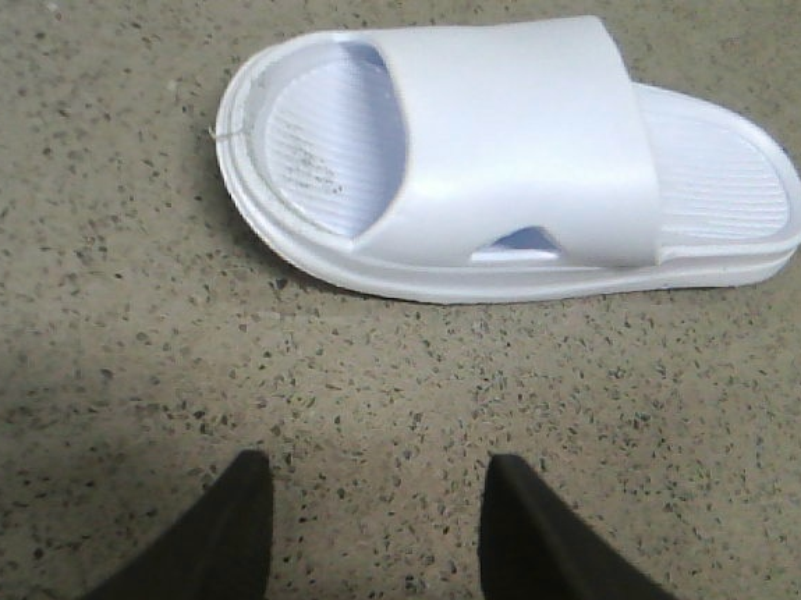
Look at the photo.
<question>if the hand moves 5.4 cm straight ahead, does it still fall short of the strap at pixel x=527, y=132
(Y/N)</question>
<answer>Y.</answer>
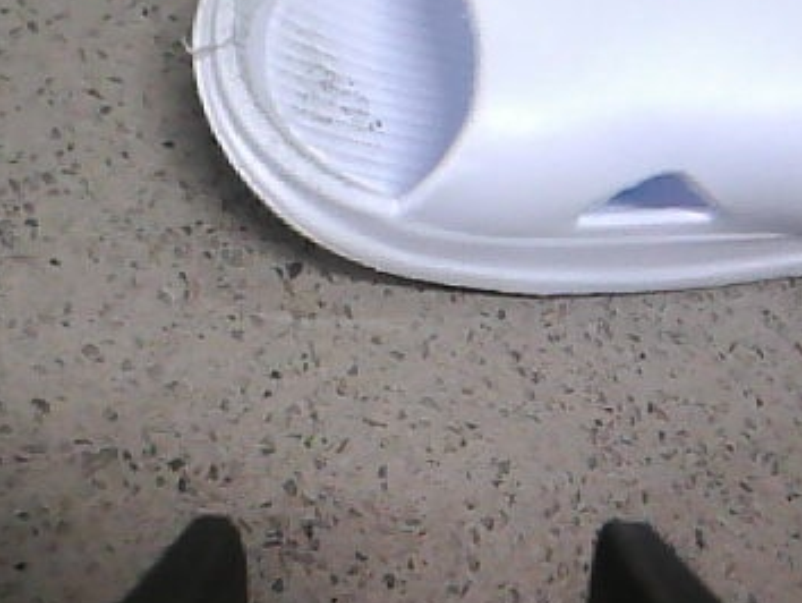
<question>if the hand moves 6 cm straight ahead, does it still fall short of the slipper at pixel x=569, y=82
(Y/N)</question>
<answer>Y.</answer>
